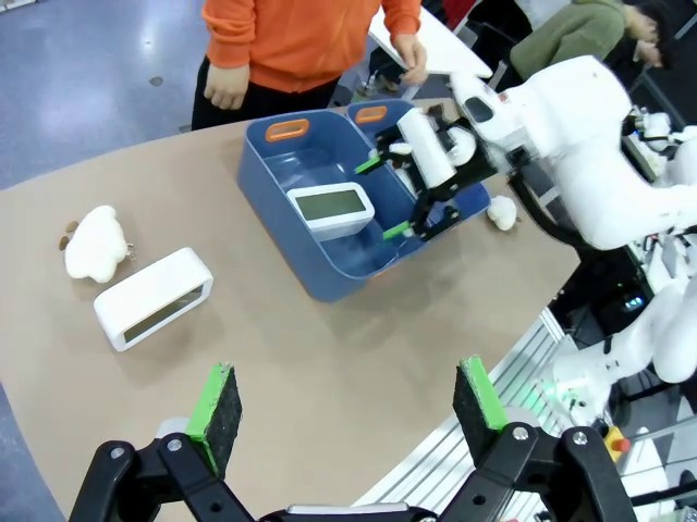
Locate any basket with one point. It may not be in the frame, in which case answer "missing".
(339, 281)
How far off is the surface at (343, 334) from whoever took this picture in centimeters? Roughly is fine.
Close to 55 centimeters.
